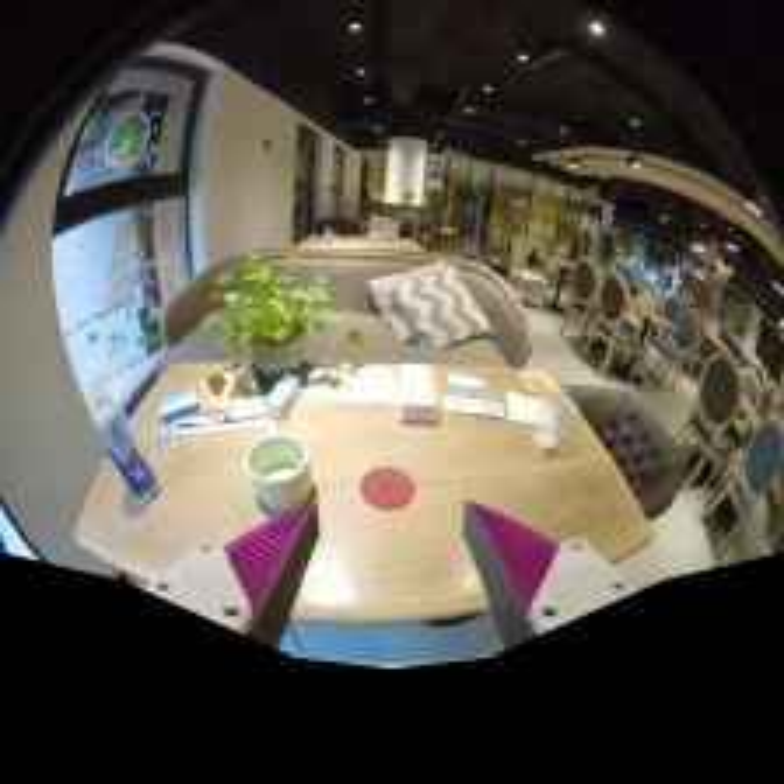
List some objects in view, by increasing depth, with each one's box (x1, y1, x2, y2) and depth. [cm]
1. light green cup: [245, 434, 312, 514], 48.7 cm
2. red round coaster: [360, 469, 413, 511], 49.6 cm
3. clear glass cup: [532, 392, 581, 452], 54.5 cm
4. blue and white box: [161, 388, 200, 424], 57.7 cm
5. green potted plant: [200, 252, 340, 382], 60.4 cm
6. gray zigzag pillow: [392, 266, 497, 350], 140.9 cm
7. gray sofa: [161, 252, 532, 368], 157.4 cm
8. round back chair: [598, 273, 630, 326], 201.2 cm
9. round back chair: [574, 259, 598, 304], 246.4 cm

